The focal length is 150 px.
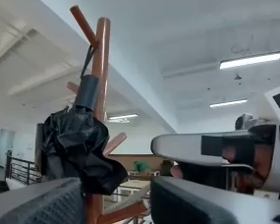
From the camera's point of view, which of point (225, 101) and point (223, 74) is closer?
point (223, 74)

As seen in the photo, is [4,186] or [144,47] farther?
[4,186]

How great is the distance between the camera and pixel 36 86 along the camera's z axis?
4.323 m

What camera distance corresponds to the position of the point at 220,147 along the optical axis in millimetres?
143

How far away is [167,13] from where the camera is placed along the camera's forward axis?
2279mm

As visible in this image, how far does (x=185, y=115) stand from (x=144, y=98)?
13.822 feet

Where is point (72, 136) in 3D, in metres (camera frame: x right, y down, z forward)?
(-0.079, 0.030, 0.162)

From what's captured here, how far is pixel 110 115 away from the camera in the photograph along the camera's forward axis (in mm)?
5915

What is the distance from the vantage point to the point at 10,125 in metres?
5.031

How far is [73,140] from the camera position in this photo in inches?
6.36

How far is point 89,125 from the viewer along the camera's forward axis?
0.606 feet

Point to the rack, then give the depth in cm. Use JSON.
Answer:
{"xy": [99, 83], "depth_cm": 23.3}

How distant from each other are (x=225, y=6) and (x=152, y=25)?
1.322 metres

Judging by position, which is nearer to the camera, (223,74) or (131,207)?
(131,207)

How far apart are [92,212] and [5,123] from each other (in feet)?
23.767

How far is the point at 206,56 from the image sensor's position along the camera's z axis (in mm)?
3345

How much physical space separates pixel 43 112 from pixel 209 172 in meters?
7.775

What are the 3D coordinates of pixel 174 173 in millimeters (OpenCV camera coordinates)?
(43, 75, 176)

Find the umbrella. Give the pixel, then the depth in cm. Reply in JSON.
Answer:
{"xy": [79, 146], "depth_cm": 16.5}
